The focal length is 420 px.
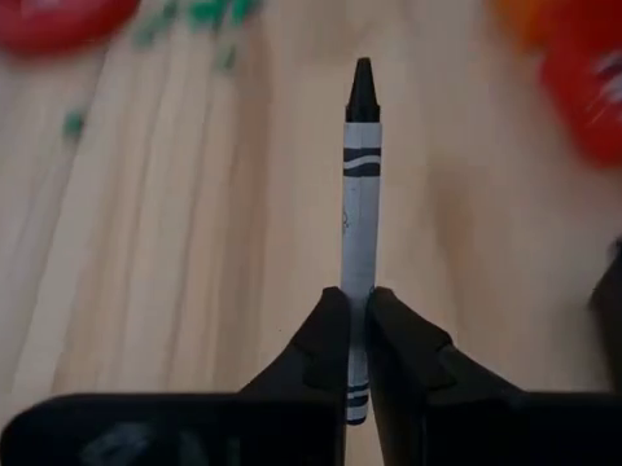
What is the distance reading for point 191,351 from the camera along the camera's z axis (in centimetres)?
24.3

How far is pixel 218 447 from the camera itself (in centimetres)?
3.6

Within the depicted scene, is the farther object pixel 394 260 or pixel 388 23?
pixel 388 23

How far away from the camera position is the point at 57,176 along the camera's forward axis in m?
0.305

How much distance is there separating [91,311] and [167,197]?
8.7 cm

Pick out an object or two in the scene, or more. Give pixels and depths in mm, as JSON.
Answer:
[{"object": "grey crayon", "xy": [357, 246], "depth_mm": 95}]

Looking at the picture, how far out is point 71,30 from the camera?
0.352m

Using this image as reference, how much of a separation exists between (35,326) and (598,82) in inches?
14.61

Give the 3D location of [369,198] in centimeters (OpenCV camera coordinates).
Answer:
(1.3, -0.8, 9.3)

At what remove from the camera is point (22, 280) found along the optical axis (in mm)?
269

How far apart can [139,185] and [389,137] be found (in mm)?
181

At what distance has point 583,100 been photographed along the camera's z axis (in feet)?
0.847

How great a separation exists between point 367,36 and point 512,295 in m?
0.242

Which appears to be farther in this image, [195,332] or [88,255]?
[88,255]

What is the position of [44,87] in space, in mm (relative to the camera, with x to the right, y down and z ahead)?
(-217, -119, 348)

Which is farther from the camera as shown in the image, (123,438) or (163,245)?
(163,245)

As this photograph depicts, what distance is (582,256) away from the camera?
0.254 meters

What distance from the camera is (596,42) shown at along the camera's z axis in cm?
31.0
